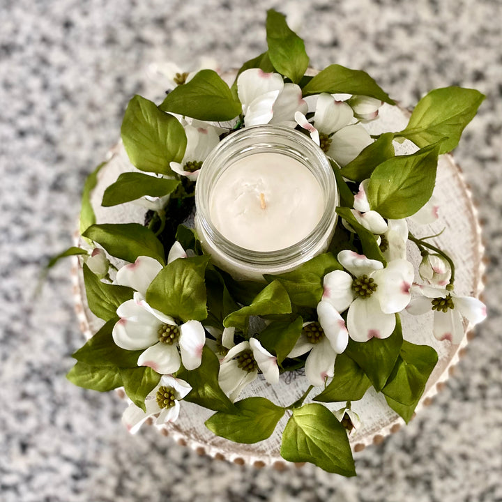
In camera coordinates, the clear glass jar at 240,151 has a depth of 569 mm.
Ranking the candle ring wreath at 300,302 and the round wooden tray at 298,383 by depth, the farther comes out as the round wooden tray.
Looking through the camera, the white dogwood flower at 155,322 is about 531 mm away.
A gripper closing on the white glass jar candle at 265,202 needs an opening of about 84 mm.
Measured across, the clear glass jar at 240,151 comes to 80 mm.
